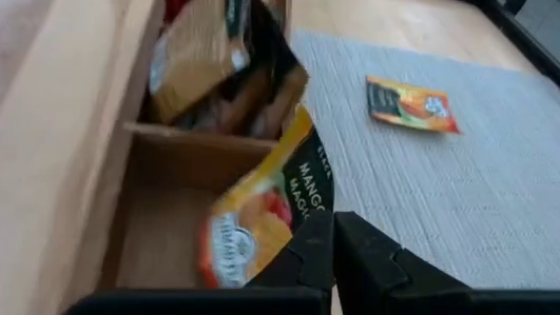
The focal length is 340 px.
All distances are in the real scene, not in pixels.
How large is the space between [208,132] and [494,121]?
0.288 metres

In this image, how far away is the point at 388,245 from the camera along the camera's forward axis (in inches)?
2.94

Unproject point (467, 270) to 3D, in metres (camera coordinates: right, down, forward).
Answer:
(0.112, 0.067, 0.196)

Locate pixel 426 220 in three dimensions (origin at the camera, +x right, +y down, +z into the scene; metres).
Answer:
(0.093, 0.040, 0.212)

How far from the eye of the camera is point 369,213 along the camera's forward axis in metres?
0.203

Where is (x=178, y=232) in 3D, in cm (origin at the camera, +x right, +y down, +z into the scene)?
(-4.7, 3.5, 16.3)

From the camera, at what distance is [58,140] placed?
179mm

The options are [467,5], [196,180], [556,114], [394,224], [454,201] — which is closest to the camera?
[196,180]

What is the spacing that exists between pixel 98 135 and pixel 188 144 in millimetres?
70

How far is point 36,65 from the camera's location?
0.678 feet

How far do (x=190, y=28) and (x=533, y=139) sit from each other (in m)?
0.329

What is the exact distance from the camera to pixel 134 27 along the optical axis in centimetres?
25.5

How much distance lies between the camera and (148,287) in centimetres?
14.4

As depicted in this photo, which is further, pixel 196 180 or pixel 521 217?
pixel 521 217

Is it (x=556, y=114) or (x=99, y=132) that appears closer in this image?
(x=99, y=132)

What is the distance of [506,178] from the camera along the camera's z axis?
264mm

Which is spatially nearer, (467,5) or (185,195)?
(185,195)

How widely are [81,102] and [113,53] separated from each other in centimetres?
5.1

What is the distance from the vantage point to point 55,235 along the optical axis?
0.489ft

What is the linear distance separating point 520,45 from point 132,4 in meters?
0.493

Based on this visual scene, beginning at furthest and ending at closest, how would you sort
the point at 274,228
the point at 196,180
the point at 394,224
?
the point at 394,224 > the point at 196,180 > the point at 274,228

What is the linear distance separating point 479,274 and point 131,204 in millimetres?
197

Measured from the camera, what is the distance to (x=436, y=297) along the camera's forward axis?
0.042 metres
